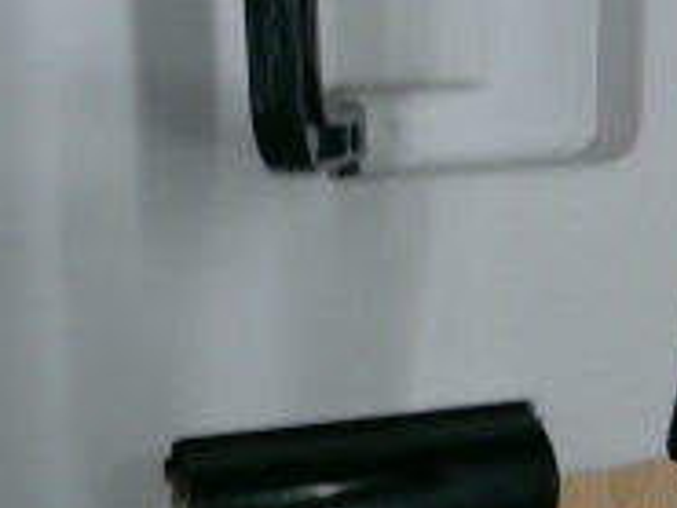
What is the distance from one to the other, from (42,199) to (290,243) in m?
0.04

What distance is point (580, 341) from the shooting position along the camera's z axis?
0.16 m

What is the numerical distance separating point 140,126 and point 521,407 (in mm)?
87

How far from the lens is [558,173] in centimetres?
15.2

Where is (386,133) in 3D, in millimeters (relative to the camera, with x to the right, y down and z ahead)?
(8, -21, 144)

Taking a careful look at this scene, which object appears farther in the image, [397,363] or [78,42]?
[397,363]

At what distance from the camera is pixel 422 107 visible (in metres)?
0.15

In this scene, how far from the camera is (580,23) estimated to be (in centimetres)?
15.4

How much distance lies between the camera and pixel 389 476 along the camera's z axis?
0.14 metres

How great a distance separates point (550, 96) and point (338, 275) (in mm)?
52

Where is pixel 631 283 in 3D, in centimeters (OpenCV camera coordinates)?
(5.4, 0.6, 16.0)

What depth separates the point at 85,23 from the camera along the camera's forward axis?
123 mm

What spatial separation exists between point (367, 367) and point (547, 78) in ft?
0.20

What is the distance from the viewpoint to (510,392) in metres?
0.15

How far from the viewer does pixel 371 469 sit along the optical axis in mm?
141

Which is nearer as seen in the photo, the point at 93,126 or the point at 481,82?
the point at 93,126

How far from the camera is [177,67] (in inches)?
5.04

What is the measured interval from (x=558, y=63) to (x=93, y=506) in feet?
0.38

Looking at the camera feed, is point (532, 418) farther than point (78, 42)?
Yes

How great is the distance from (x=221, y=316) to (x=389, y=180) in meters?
0.04

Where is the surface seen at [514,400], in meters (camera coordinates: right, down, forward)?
(0.032, 0.028, 0.156)
